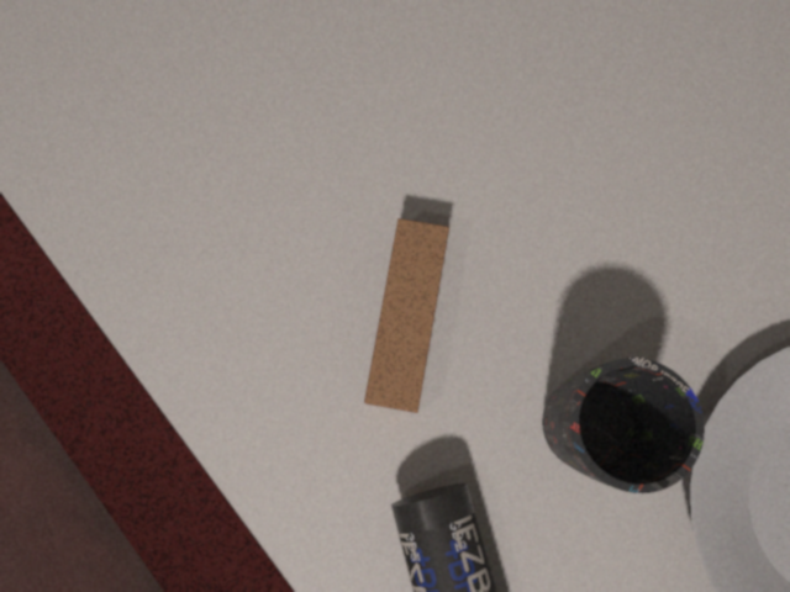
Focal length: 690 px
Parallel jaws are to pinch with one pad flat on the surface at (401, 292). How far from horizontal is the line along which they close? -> 90°
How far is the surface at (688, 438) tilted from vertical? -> 1°
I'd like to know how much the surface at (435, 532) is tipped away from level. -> 6°
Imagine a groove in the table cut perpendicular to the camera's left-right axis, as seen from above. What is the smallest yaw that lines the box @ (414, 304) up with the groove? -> 12°
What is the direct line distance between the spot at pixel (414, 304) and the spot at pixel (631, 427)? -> 6 in
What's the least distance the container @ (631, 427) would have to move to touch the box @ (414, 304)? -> 3 in
